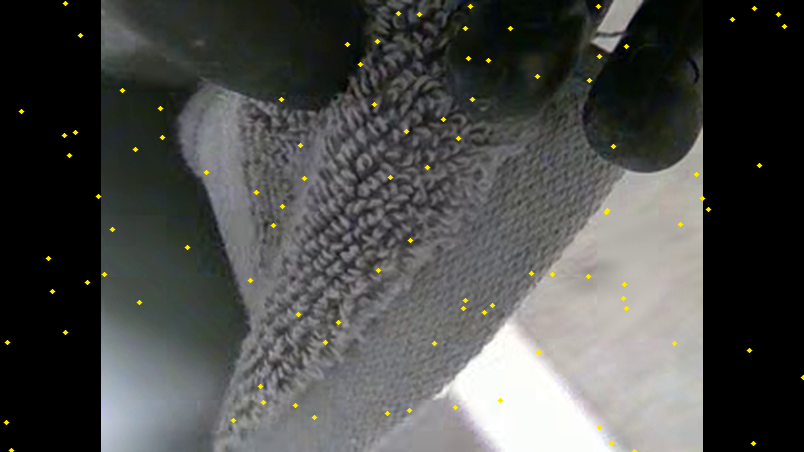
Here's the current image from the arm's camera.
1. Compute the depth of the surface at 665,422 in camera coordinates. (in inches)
20.9 inches, roughly.
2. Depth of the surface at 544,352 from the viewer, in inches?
The camera is 22.3 inches from the surface at 544,352.
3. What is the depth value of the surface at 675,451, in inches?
That's 20.9 inches.
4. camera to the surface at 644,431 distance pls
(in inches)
That's 21.2 inches.
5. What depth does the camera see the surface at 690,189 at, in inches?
I'd say 20.1 inches.
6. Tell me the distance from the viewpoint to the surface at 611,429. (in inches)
21.6 inches from the camera.
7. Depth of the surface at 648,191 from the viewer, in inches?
20.6 inches from the camera.
